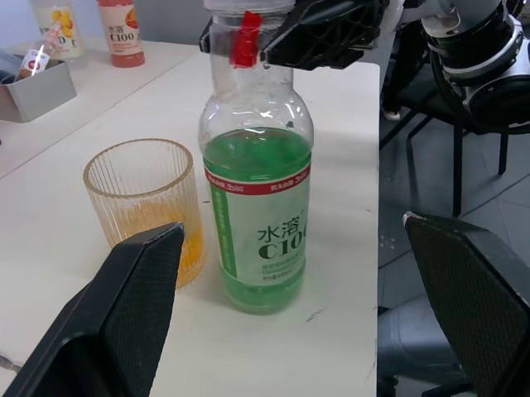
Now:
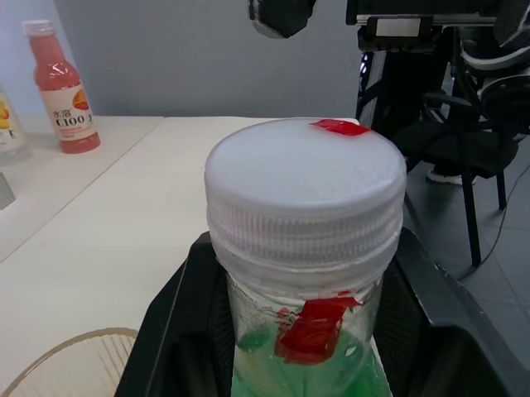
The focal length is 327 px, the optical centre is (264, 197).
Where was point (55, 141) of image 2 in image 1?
[107, 55]
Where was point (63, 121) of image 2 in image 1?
[116, 36]
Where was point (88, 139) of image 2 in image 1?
[135, 56]
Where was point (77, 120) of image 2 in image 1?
[128, 37]
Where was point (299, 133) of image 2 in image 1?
out of view
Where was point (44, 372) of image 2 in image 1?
[115, 157]
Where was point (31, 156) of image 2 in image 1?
[87, 66]
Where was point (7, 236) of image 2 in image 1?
[71, 120]
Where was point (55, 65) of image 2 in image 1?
out of view
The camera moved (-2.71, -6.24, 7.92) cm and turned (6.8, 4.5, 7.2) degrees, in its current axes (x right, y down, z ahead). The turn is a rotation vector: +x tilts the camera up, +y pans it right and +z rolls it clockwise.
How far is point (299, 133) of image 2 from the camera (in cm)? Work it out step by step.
Same point in image 1: out of view, so can't triangulate
Depth ≈ 6.8 cm
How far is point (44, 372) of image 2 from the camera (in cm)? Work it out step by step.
Same point in image 1: (115, 157)
Lens distortion: small
With the camera's turn undone = (115, 157) rotated by (-6.8, -4.5, -7.2) degrees = (82, 216)
Shift in y = 216 - 372 = -156 px
Pixels from centre = 216 - 197 = 19 px
Depth = (focal length · move down - pixels from centre · move ahead) / shift = (327 · (-6.24) - 19 · 7.92) / (-156) = (-2040.48 - 150.48) / (-156) = -2190.96 / (-156) = 14.0 cm
